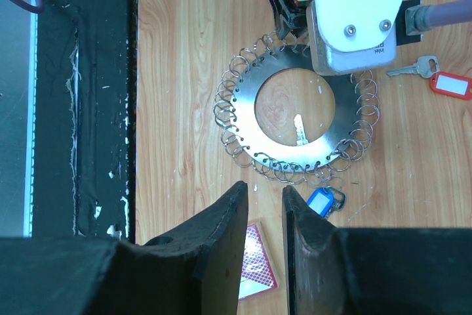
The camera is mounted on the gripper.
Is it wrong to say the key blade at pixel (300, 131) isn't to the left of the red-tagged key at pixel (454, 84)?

yes

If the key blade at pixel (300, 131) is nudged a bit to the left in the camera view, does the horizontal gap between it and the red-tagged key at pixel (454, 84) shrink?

no

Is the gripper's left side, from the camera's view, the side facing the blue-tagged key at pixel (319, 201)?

no

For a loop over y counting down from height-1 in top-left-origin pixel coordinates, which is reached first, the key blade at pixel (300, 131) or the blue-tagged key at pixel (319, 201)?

the blue-tagged key

